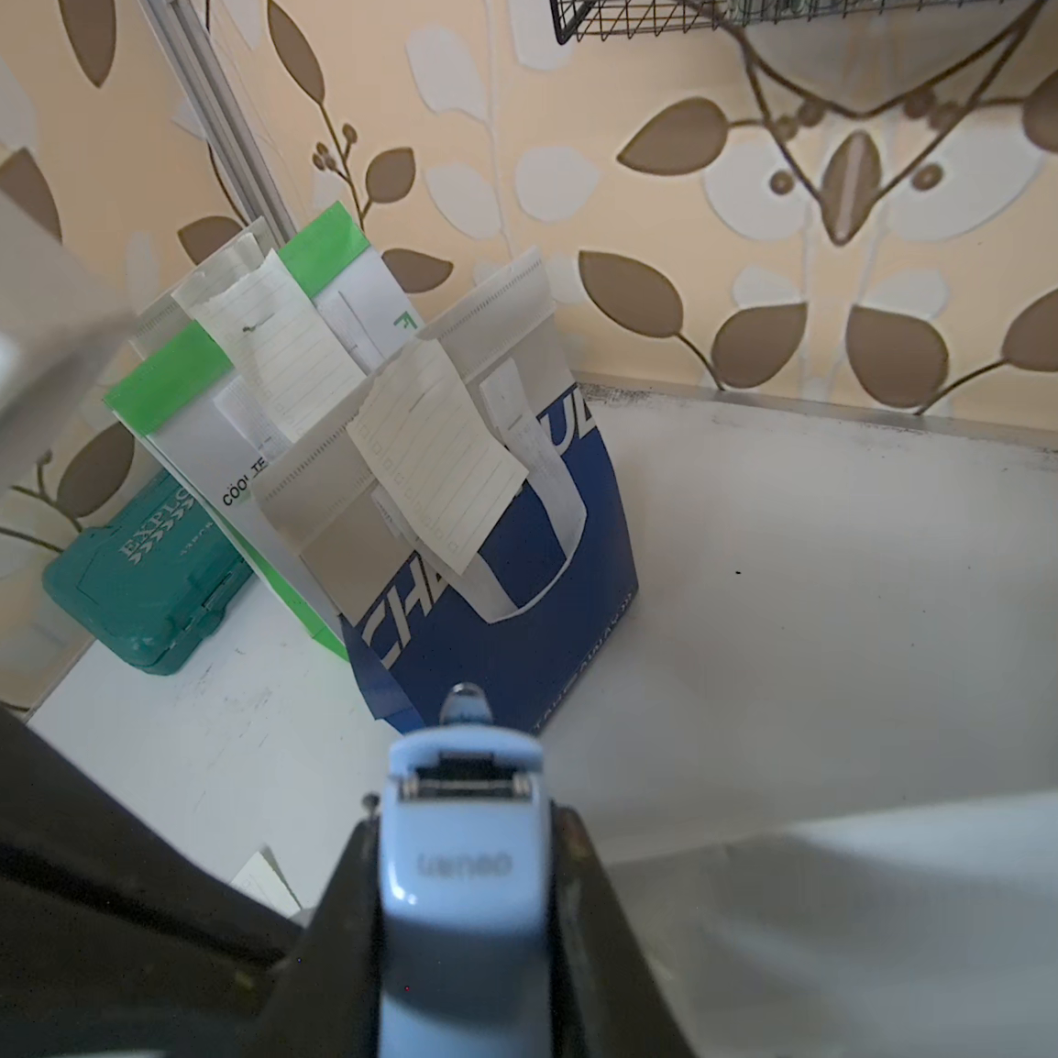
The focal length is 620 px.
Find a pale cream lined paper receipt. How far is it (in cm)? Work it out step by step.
Position in the image: (436, 457)
Endpoints: (381, 370), (490, 530)
Size in the image = √((490 − 381)² + (530 − 370)²) = 194 px
Real size ≈ 10.1 cm
Depth = focal length × real size ÷ size in the image = 620 × 10.1 ÷ 194 = 32.3 cm
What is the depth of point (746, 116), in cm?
43.1
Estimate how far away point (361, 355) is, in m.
0.438
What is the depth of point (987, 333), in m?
0.461
